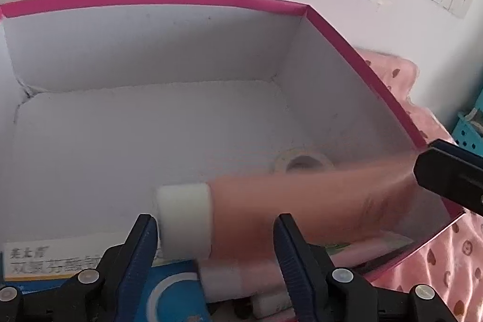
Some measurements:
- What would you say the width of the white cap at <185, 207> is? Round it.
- 2 cm.
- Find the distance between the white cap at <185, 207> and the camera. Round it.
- 12 cm.
